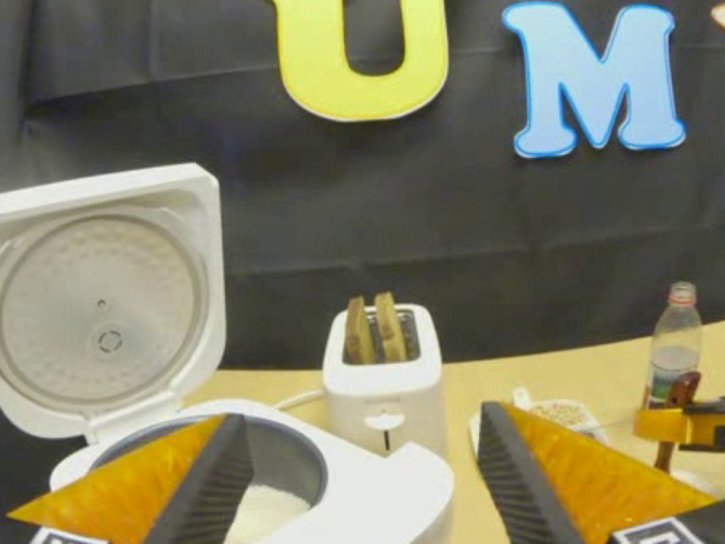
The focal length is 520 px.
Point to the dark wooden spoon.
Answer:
(682, 393)

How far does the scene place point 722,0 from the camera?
2.412 feet

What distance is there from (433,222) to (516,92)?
0.308 meters

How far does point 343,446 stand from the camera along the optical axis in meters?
0.430

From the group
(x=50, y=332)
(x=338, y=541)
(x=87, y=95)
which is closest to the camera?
(x=338, y=541)

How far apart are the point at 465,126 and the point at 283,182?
1.125 feet

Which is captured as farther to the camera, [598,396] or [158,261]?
[598,396]

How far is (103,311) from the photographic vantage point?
0.405 meters

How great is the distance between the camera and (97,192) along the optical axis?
34.5cm

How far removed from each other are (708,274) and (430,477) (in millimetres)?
888

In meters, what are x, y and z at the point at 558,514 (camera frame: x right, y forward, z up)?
(0.040, 0.091, -0.059)

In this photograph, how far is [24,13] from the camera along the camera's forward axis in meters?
0.753

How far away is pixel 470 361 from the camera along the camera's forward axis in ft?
3.252

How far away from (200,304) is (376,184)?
487 millimetres

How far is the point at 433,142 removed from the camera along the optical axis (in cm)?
86.2

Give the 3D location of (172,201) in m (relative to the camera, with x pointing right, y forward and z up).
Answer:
(-0.163, 0.415, 0.065)

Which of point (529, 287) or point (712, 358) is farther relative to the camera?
point (529, 287)

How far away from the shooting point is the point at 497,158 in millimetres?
867
